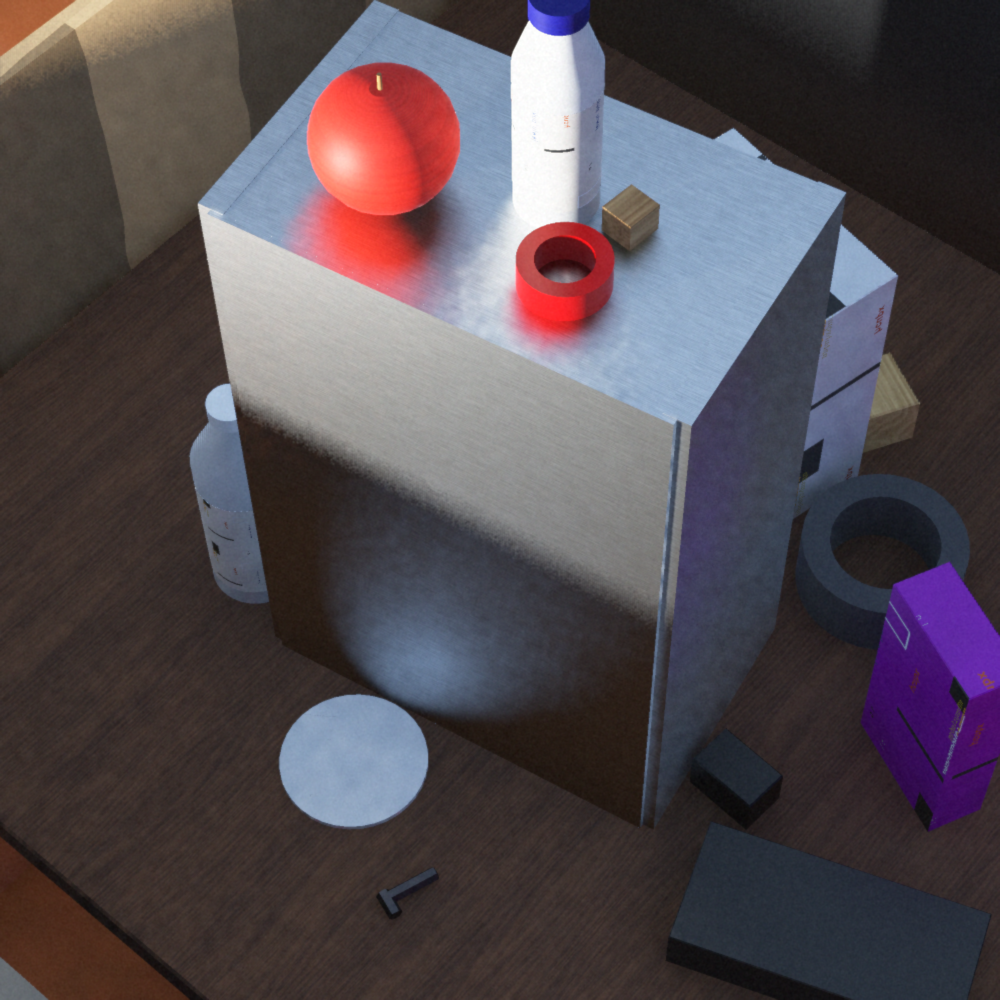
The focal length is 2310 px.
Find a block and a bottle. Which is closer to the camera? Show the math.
Block: pixel (736, 778), depth ≈ 149.8 cm
Bottle: pixel (557, 114), depth ≈ 114.8 cm
Comparison: 114.8 < 149.8
Closer to the camera: bottle
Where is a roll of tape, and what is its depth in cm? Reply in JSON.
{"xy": [863, 516], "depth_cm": 162.3}
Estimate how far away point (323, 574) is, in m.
1.482
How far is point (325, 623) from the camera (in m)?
1.536
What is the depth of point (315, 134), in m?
1.190
